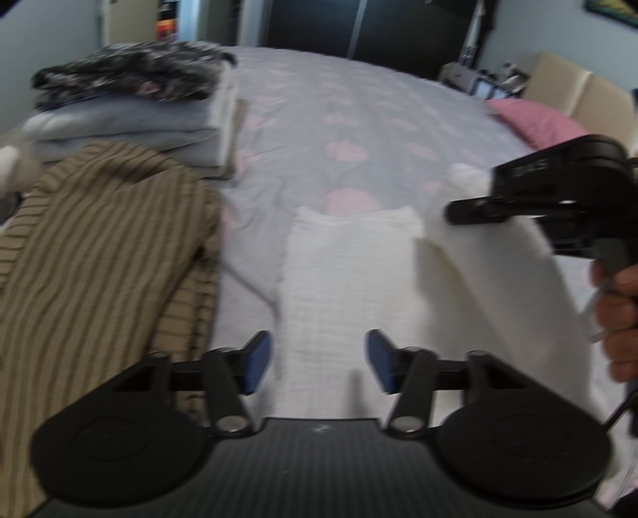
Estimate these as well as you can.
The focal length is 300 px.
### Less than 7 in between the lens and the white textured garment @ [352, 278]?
No

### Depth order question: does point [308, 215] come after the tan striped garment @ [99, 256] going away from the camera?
Yes

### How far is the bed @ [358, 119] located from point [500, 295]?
About 20.8 in

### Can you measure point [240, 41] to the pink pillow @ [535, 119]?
About 81.8 in

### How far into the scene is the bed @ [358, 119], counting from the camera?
About 23.0 in

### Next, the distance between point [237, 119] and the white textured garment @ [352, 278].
About 14.2 in

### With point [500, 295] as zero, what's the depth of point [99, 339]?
About -2.0 in

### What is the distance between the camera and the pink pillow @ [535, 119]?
About 34.2 in

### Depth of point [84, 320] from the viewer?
About 5.3 in

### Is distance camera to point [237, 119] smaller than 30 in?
Yes

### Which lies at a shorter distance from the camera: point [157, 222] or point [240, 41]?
Point [157, 222]

